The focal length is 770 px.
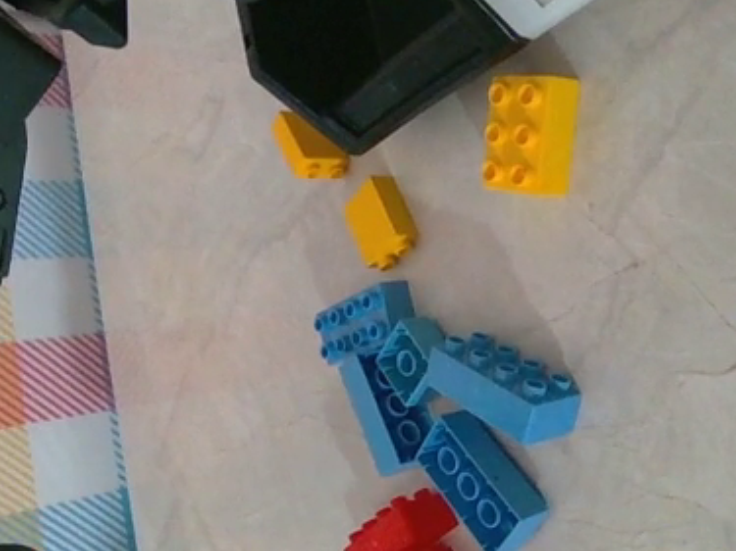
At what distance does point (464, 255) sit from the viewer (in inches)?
14.93

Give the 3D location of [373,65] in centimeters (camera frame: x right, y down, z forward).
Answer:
(0.3, -11.0, 41.0)

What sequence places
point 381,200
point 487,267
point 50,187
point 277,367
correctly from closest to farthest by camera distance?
point 487,267
point 381,200
point 277,367
point 50,187

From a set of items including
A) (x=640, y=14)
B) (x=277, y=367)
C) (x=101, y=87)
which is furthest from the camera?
(x=101, y=87)

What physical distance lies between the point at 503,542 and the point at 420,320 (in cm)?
11.4

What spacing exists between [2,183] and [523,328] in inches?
9.05

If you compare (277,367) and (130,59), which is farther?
(130,59)

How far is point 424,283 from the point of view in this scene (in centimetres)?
40.3

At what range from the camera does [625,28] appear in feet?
0.99

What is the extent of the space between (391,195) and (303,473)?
210 mm

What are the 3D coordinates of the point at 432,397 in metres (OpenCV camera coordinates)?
(0.033, 0.062, 0.391)

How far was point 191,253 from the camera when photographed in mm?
620

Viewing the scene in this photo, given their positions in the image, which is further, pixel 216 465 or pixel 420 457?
pixel 216 465

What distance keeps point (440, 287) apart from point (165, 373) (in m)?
0.37

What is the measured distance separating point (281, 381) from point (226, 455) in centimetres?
11.3

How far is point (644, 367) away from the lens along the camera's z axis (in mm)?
303

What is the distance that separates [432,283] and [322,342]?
0.08m

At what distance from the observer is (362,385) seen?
399 mm

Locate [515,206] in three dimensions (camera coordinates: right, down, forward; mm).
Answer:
(67, -31, 351)

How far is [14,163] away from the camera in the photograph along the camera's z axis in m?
0.20

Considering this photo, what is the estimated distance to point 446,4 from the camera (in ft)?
1.21

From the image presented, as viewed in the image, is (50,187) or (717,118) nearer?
(717,118)

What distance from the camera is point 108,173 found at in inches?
29.69
